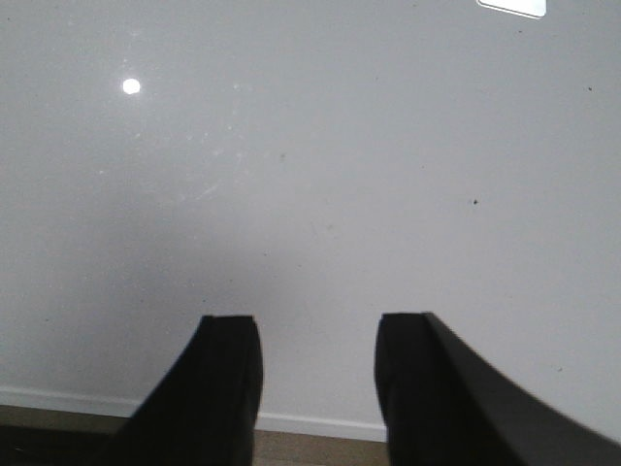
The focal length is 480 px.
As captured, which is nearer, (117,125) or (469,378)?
(469,378)

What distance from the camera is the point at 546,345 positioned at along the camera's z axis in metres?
0.341

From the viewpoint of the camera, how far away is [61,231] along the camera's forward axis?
0.308 metres

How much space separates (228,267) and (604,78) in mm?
367

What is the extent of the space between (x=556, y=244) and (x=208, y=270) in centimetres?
26.1

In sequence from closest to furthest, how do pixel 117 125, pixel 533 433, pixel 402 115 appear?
1. pixel 533 433
2. pixel 117 125
3. pixel 402 115

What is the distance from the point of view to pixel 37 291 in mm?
295

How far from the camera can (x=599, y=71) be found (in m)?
0.426

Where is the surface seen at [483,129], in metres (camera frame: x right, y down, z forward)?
(0.142, -0.074, 0.387)

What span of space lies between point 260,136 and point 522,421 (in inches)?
11.92

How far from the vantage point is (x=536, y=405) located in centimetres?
7.5

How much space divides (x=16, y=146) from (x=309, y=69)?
0.214 m

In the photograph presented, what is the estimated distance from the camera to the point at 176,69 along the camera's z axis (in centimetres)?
35.6

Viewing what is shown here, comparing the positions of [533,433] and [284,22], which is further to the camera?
[284,22]

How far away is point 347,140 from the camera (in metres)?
0.363

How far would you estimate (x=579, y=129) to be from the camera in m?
0.403

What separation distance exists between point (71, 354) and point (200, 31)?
24.6cm

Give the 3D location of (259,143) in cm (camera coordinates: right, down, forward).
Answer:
(-3.5, -5.8, 34.9)

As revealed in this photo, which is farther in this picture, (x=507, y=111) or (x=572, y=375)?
(x=507, y=111)

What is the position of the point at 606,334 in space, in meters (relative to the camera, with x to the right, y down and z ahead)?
(0.218, 0.082, 0.352)

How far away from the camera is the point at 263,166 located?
0.345 m

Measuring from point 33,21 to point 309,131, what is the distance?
0.700ft

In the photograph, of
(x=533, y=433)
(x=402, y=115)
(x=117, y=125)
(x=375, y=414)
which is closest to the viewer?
(x=533, y=433)
